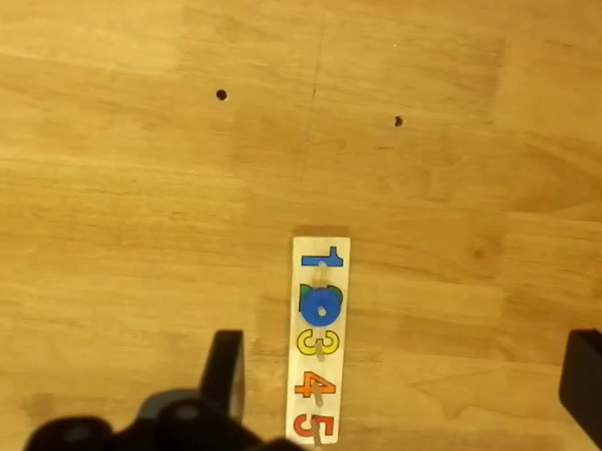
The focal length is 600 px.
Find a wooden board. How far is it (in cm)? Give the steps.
Location: (334, 364)
Endpoints: (289, 340), (344, 342)
Size in pixels = sqrt((344 - 289)^2 + (342 - 340)^2) = 55 px
Physical size ≈ 5.4 cm
Distance from the camera = focal length * physical size / size in pixels = 600 * 5.4 / 55 = 58.9 cm
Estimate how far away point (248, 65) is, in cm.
52.3
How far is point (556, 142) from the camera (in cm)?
56.3
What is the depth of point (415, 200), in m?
0.566
